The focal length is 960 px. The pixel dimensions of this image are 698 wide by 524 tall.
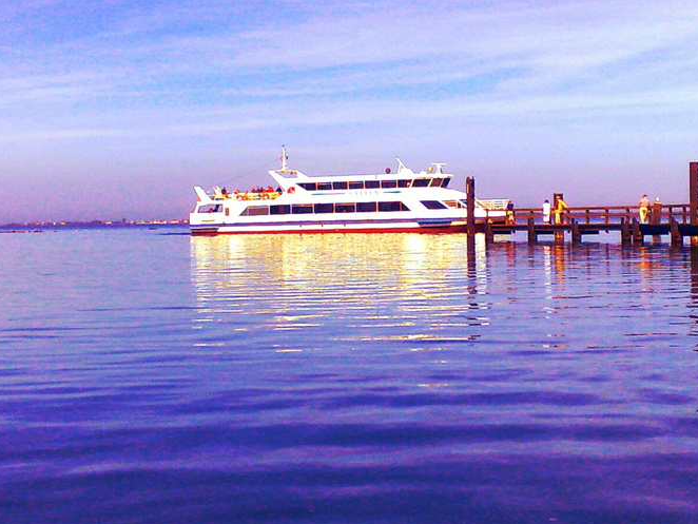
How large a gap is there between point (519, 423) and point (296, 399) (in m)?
2.64

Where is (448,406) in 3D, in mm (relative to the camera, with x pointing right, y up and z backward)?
(1052, -1518, -10175)

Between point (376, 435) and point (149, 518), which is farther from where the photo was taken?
point (376, 435)

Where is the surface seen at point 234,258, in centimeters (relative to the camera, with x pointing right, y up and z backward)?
(-587, 17, -4924)

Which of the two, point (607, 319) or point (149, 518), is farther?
point (607, 319)

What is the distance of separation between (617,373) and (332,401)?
377 cm

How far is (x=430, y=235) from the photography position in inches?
2928

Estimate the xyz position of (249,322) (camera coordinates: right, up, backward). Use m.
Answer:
(-1.96, -1.18, -18.93)

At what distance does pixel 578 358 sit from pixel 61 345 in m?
8.32

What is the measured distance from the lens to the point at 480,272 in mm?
32934

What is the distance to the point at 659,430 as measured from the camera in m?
8.83

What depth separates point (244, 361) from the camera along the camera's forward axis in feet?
44.8

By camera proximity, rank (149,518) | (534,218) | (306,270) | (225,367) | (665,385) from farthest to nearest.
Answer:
(534,218)
(306,270)
(225,367)
(665,385)
(149,518)

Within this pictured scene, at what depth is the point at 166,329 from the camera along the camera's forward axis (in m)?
17.9

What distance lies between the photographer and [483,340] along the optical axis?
15433 millimetres

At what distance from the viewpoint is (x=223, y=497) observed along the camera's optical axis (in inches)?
275

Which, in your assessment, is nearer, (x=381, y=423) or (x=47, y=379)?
(x=381, y=423)

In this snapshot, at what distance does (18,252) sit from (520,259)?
134 feet

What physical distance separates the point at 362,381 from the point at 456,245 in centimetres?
4683

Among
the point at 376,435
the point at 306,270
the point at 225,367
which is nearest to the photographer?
the point at 376,435

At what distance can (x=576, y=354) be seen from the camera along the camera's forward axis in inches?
537

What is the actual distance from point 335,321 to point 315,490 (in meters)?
11.6

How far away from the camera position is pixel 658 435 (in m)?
8.62
